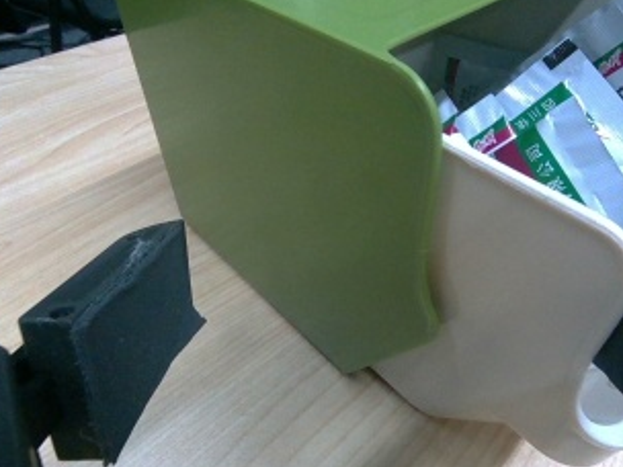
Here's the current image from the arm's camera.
In this picture, how far from the camera is the drawer wall at (519, 302) in m? Answer in a sentence.

The drawer wall at (519, 302) has a depth from the camera of 0.088 m.

Camera distance of pixel (5, 300) in m? Answer in a sentence.

The depth of pixel (5, 300) is 0.202 m.

Looking at this photo, would you say pixel (517, 275) is nearer to the camera than pixel (564, 125)? Reply YES or NO.

YES

Calculate the distance from pixel (564, 125) to the drawer wall at (519, 302). In m, please. Answer in a sentence.

A string stretched from pixel (564, 125) to the drawer wall at (519, 302) would measure 0.080 m.

Can you tell how far pixel (218, 181) is from the camera in m? Answer in a sentence.

The distance from the camera to pixel (218, 181) is 0.170 m.

What's the range from the camera to pixel (185, 431) in m? Answer in a sentence.

Pixel (185, 431) appears at a camera distance of 0.162 m.

Going by depth from the camera, is pixel (392, 166) the nearer one relative to pixel (191, 19)? Reply YES or NO.

YES

